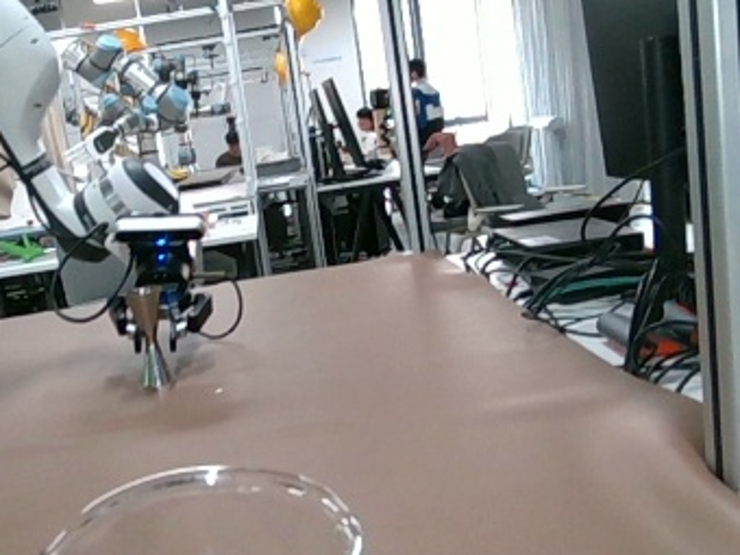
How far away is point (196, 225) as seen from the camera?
1.043 metres

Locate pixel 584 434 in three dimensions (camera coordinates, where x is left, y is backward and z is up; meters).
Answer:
(-0.170, -0.697, -0.127)

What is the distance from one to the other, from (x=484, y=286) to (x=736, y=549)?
828mm

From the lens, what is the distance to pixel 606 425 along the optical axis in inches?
27.81

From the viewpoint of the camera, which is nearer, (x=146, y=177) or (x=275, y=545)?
(x=275, y=545)

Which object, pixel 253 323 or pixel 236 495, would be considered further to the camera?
pixel 253 323

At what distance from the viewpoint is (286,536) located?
15.9cm

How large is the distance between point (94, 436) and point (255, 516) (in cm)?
72.9

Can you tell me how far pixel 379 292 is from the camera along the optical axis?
1.363 metres

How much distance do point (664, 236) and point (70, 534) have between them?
3.423ft

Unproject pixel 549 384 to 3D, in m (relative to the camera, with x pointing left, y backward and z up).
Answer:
(-0.170, -0.832, -0.103)

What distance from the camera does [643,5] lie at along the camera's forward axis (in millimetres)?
1167

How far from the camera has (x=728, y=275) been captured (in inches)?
20.87

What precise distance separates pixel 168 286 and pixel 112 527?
887 mm

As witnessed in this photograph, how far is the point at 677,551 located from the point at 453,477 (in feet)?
0.598

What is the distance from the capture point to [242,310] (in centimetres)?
136.9

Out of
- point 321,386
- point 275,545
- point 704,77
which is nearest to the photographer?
point 275,545

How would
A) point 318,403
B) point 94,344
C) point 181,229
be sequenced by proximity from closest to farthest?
1. point 318,403
2. point 181,229
3. point 94,344

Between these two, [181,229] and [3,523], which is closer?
[3,523]

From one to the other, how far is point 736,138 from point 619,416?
28.8 cm

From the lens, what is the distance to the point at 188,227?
40.58 inches

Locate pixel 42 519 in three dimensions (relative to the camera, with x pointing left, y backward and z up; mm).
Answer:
(263, -648, -195)

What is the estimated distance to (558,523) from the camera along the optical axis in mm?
558
